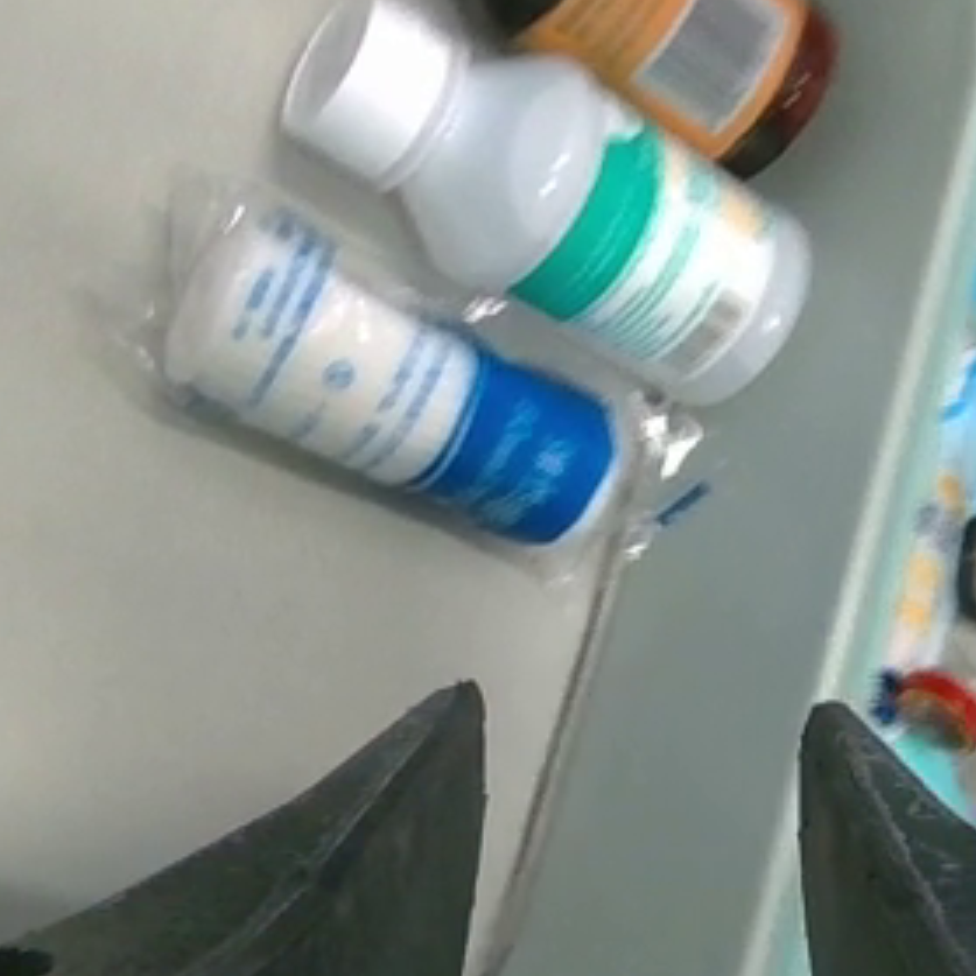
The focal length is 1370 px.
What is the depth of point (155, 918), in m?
0.085
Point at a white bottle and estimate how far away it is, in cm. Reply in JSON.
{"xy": [547, 201], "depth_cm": 24.2}
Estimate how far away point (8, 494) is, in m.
0.222
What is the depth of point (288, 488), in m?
0.254
